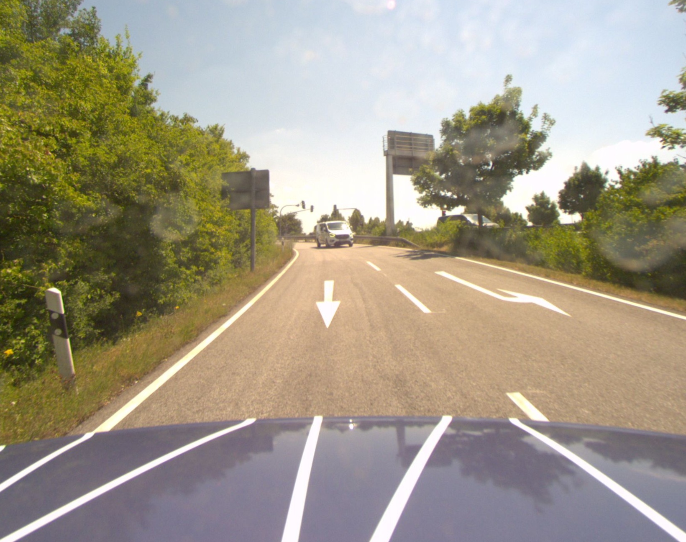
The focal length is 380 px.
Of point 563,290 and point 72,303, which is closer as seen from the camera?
point 72,303

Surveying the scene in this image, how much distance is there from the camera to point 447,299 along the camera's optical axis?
823cm

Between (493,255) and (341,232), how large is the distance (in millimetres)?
14216

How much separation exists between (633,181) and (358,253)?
1345 centimetres

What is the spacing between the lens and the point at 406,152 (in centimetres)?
2912

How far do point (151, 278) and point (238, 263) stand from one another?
9427 mm

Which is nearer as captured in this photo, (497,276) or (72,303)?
(72,303)

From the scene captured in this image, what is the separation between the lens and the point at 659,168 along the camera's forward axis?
995 centimetres

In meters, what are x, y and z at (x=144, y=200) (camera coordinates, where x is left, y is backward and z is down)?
(3.26, -5.92, -1.15)

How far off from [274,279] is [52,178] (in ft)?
26.8

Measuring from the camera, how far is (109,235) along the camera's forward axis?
5957mm

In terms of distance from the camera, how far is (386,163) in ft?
95.3

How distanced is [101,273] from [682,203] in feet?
35.4

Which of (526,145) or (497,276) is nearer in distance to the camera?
(497,276)

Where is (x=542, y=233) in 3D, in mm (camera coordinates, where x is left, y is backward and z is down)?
(-8712, -17346, -1730)

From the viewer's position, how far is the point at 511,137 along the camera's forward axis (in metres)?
16.6

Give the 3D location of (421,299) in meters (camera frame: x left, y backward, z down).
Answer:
(-1.65, -8.39, 0.57)

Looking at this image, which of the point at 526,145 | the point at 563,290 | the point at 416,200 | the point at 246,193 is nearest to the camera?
the point at 563,290

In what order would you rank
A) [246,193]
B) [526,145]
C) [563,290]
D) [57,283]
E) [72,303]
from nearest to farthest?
[72,303], [57,283], [563,290], [246,193], [526,145]

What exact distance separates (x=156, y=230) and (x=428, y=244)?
1623 centimetres

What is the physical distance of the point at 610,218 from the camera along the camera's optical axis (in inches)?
382

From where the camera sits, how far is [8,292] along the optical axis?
438cm

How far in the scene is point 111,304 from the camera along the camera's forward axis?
18.6ft
